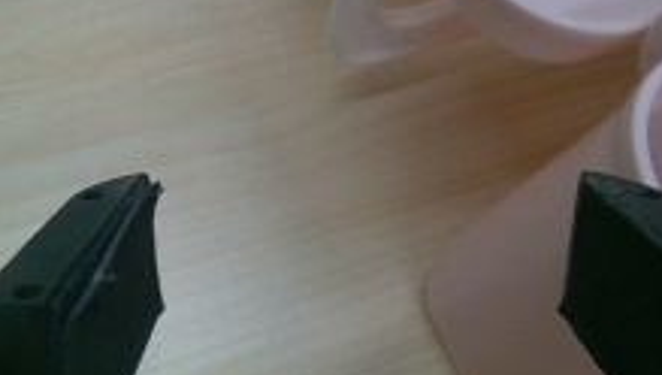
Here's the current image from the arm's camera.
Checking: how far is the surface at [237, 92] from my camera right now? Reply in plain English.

24.9 cm.

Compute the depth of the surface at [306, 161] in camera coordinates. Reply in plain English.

Estimated at 24.6 cm.

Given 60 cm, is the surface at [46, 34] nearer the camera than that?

yes

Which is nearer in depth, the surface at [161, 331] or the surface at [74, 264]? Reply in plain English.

The surface at [74, 264].

